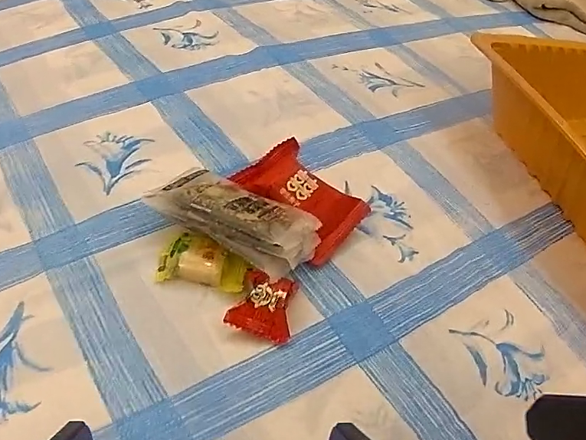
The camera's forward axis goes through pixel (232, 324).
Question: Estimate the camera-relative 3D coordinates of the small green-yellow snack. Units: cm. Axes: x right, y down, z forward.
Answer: (-0.8, -1.7, 28.6)

